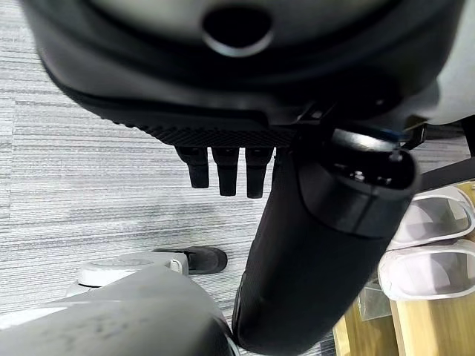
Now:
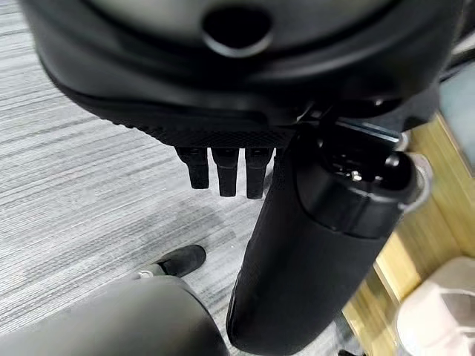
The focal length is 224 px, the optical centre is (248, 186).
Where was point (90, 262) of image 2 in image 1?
[127, 225]
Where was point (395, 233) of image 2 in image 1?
[429, 317]
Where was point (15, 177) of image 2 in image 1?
[98, 128]
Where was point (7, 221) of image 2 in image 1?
[76, 162]
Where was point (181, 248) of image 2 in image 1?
[208, 245]
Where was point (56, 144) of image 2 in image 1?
hidden
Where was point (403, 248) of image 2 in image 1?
[432, 336]
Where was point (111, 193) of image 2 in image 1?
[168, 172]
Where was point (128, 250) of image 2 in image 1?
[162, 227]
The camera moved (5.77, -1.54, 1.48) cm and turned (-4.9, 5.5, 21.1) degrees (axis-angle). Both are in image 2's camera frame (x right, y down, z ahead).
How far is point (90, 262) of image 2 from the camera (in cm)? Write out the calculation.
Same point in image 1: (127, 225)
Lens distortion: small
Corrected for the turn = (127, 225) rotated by (4.9, -5.5, -21.1) degrees = (121, 254)
Disparity in x = 121 - 90 = 31 px
Pixels from centre = 121 - 248 = -127 px
Depth = (focal length × move right - pixels from centre × move ahead) / disparity = (224 × 5.77 - (-127) × 1.48) / 31 = (1292.48 - (-187.96)) / 31 = 1480.44 / 31 = 47.8 cm
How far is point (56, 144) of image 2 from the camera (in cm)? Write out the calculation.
Same point in image 1: hidden, so can't triangulate
Depth ≈ 50.6 cm
